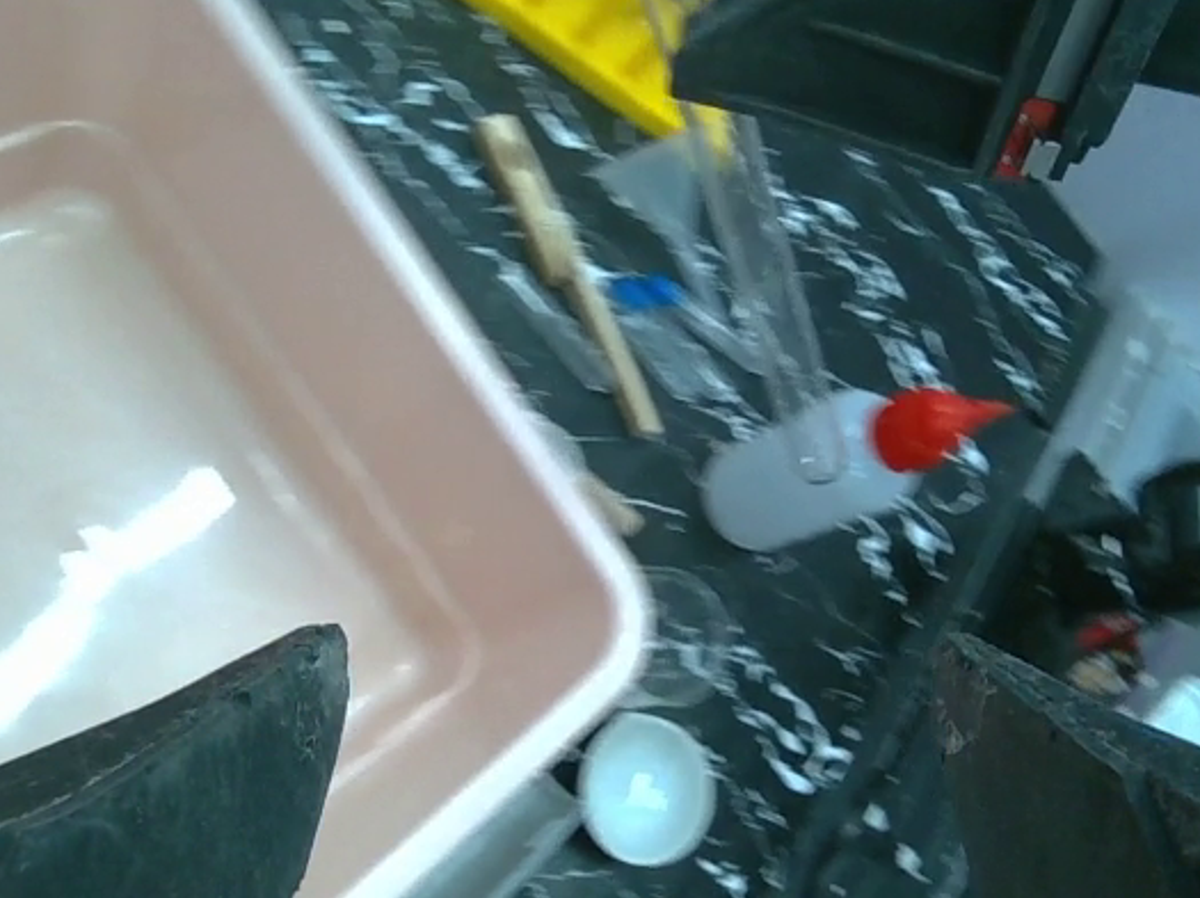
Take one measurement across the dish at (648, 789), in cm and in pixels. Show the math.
Actual span ≈ 6.7 cm
Opposite edges: (646, 714), (646, 867)
Apparent span = 867 - 714 = 153 px
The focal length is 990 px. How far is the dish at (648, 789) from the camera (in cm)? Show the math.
Distance = focal length * actual span / apparent span = 990 * 6.7 / 153 = 43.4 cm
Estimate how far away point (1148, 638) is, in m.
0.698
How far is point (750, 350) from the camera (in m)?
0.564
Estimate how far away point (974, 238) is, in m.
0.703
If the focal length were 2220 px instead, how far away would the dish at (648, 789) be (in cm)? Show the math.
Distance = focal length * actual span / apparent span = 2220 * 6.7 / 153 = 97.2 cm
